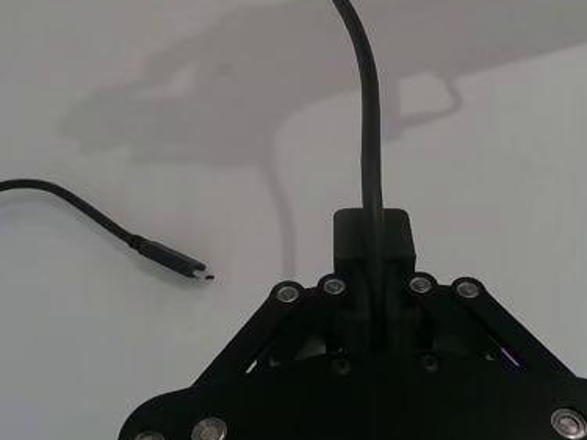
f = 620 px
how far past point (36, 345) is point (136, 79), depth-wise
About 6.4 centimeters
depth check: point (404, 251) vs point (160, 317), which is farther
Point (160, 317)
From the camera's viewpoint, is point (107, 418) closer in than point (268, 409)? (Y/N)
N
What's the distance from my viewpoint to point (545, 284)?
About 23.8 centimeters
